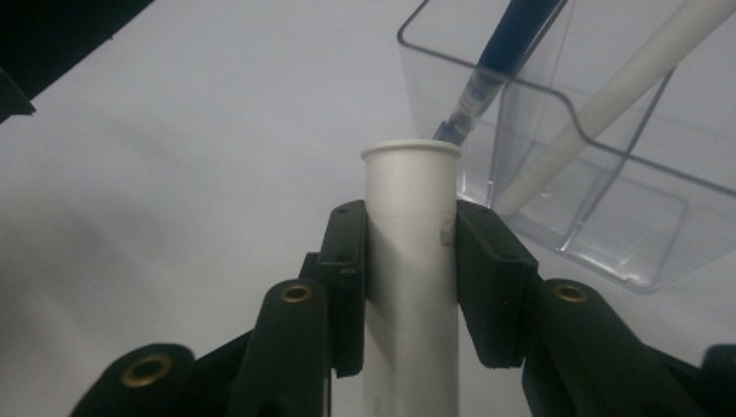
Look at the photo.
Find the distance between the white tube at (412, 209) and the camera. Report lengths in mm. Around 80 mm.
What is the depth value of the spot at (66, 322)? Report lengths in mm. Close to 228 mm.
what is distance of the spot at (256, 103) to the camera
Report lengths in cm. Roughly 28.4 cm from the viewpoint.
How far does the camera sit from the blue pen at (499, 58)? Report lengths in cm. It's 11.9 cm away.
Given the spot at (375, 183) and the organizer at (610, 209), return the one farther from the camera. The organizer at (610, 209) is deeper.
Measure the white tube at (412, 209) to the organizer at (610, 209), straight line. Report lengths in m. Estimated: 0.100 m.
